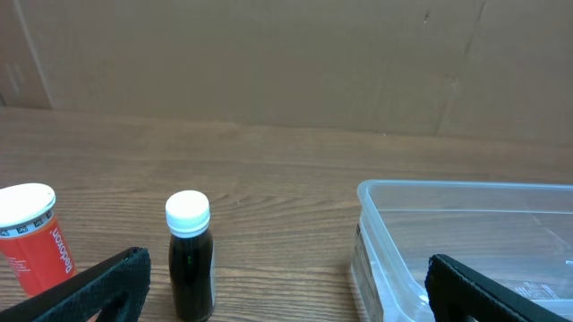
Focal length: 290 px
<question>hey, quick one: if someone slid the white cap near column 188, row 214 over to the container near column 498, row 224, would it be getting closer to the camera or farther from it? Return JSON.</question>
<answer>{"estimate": "farther"}</answer>
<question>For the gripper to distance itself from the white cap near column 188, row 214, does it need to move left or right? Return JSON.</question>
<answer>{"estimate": "right"}</answer>
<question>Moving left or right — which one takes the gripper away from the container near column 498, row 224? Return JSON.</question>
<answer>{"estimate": "left"}</answer>
